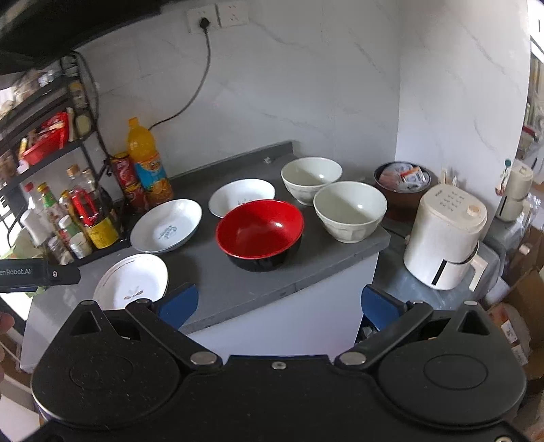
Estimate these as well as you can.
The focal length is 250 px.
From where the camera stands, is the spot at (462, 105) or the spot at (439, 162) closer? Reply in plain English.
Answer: Between the spot at (462, 105) and the spot at (439, 162), the one closer to the camera is the spot at (462, 105).
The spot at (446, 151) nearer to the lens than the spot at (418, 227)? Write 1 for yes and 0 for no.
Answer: 0
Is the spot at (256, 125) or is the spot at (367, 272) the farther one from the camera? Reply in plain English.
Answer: Looking at the spot at (256, 125) and the spot at (367, 272), the one further back is the spot at (256, 125).
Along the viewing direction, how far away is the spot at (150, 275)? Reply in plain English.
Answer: The depth of the spot at (150, 275) is 19.7 inches.
